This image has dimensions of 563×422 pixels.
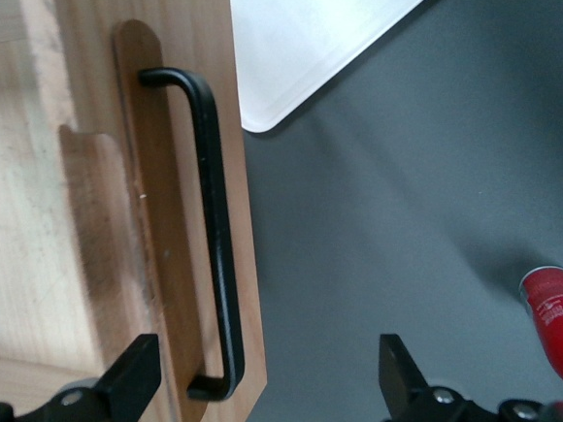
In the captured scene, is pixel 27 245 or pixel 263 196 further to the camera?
pixel 263 196

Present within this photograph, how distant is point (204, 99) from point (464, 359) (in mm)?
408

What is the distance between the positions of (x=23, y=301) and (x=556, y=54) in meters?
0.505

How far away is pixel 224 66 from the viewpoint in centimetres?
24.7

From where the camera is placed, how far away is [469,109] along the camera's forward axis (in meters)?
0.350

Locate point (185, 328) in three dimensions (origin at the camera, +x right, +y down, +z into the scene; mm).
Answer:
(-50, 62, 197)

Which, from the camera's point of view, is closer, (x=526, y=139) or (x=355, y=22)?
(x=526, y=139)

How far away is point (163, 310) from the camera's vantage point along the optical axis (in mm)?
181

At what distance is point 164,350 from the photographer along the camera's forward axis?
0.184 meters

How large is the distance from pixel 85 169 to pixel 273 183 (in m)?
0.300

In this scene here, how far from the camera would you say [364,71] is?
37.6 cm

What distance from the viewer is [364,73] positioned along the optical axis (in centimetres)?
37.7

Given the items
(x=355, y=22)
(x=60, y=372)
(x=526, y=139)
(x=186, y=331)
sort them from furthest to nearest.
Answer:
1. (x=355, y=22)
2. (x=526, y=139)
3. (x=60, y=372)
4. (x=186, y=331)

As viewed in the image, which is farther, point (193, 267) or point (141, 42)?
point (193, 267)

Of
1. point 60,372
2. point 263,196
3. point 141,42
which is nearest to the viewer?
point 141,42

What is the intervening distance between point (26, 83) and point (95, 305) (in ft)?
0.640

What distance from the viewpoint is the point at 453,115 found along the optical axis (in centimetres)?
35.7

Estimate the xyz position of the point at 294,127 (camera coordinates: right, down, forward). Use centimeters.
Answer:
(1.5, -9.3, 41.7)

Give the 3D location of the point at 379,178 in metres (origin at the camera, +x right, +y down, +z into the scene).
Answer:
(0.104, -0.035, 0.397)

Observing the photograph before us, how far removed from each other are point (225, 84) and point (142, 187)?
4.42 inches

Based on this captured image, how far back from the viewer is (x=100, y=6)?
14.8cm

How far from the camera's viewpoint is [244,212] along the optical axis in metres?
0.277

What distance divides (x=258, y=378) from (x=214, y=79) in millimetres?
229
